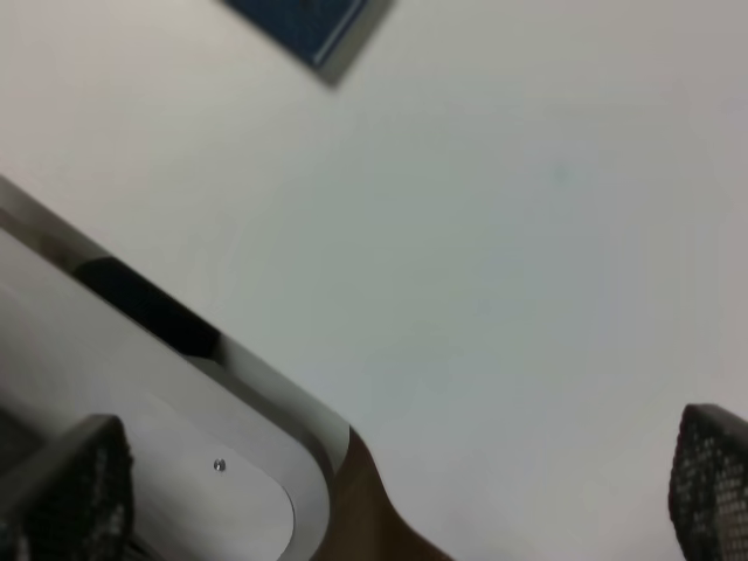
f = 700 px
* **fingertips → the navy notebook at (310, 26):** 0.251 metres
